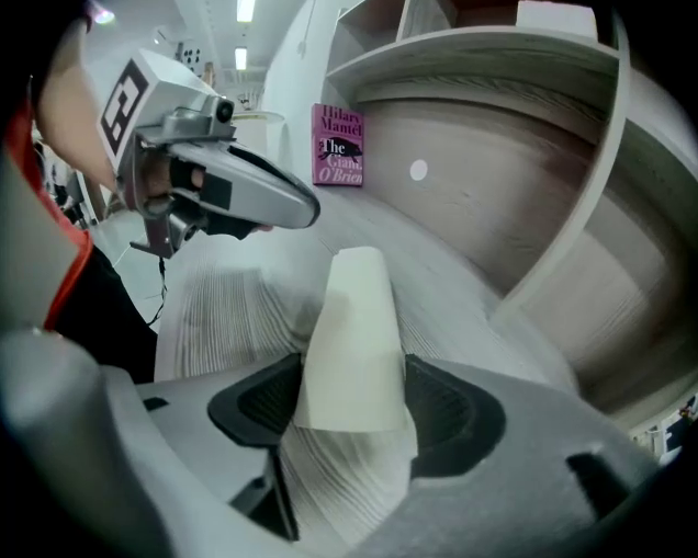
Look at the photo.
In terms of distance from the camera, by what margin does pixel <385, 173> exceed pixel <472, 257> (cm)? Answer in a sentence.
Relative to the camera, pixel <385, 173> is deeper than pixel <472, 257> by 13.8 centimetres.

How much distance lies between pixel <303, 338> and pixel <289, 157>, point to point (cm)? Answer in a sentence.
The straight-line distance between pixel <303, 338> and pixel <289, 157> is 162.7 centimetres.

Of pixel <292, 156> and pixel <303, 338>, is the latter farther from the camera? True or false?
false

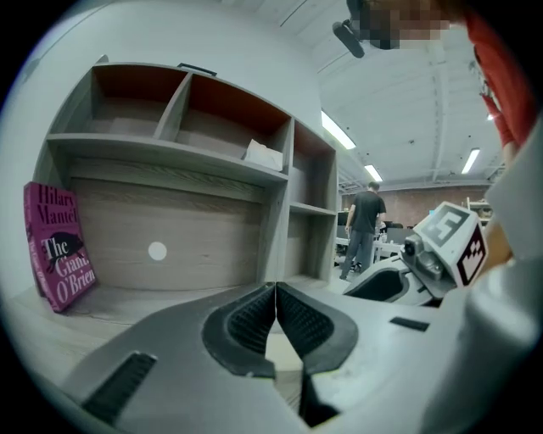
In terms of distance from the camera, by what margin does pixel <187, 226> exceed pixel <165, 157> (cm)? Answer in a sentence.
Relative to the camera, pixel <187, 226> is deeper than pixel <165, 157> by 10.2 centimetres.

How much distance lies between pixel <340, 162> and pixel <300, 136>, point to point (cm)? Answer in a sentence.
The straight-line distance between pixel <340, 162> and pixel <300, 136> is 331.0 centimetres.

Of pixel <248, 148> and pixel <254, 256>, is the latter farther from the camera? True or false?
true

